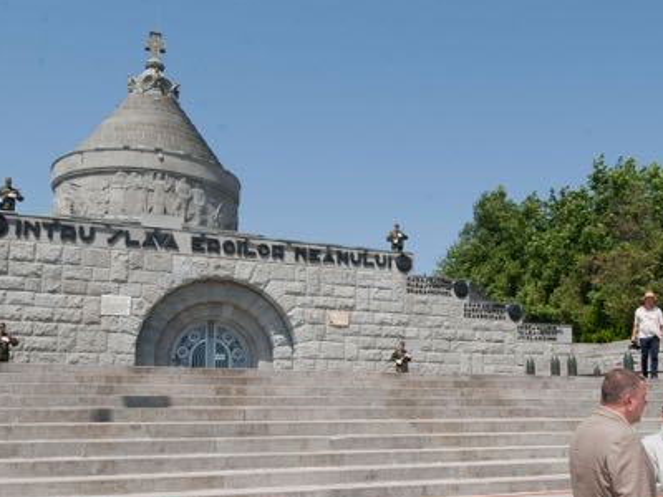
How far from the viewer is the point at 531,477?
378 inches

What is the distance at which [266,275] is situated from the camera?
19382 millimetres

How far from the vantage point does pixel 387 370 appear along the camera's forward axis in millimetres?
19699

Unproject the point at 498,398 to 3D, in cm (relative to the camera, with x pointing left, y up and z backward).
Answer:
(-287, -258, -1316)

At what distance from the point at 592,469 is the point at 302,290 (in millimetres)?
15853

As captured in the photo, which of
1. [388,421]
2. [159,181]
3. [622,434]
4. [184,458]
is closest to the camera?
[622,434]

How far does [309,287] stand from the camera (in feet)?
64.6

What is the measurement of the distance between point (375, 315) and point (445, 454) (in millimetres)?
9949

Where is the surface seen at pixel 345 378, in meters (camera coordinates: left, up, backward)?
(-0.28, -2.28, -13.59)

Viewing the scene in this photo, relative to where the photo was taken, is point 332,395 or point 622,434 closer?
point 622,434

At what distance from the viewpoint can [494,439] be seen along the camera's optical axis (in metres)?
10.9

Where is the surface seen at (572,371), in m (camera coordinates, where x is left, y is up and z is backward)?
(-6.07, -3.11, -19.16)

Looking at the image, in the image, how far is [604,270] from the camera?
119ft

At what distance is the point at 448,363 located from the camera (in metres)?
20.4

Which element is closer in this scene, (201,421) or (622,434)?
(622,434)

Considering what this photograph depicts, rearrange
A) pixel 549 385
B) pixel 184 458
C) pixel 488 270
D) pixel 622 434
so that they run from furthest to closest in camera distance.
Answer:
pixel 488 270 > pixel 549 385 > pixel 184 458 > pixel 622 434

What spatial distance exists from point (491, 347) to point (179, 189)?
10.3m

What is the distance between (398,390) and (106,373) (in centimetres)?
466

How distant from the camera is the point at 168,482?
839 centimetres

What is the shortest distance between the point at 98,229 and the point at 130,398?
8144mm

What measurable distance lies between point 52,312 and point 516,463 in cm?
1162

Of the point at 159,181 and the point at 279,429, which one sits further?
the point at 159,181

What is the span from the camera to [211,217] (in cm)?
2446
